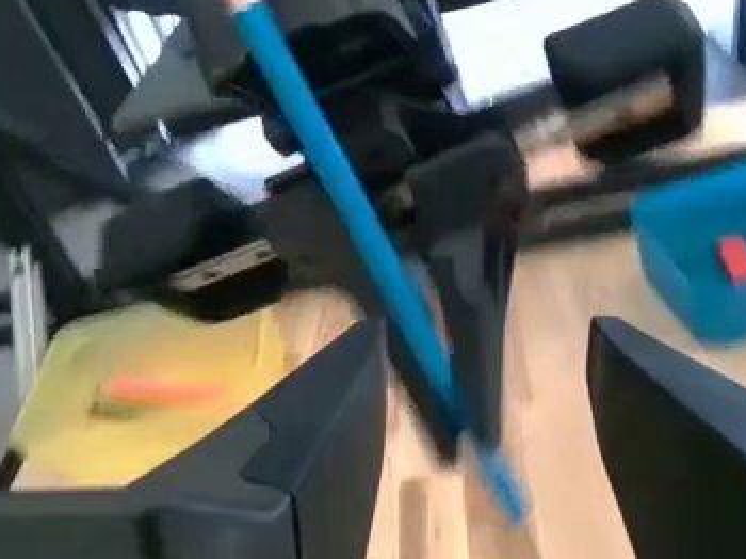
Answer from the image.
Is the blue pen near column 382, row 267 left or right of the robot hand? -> Left
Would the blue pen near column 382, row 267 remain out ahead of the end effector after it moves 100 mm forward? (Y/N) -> N
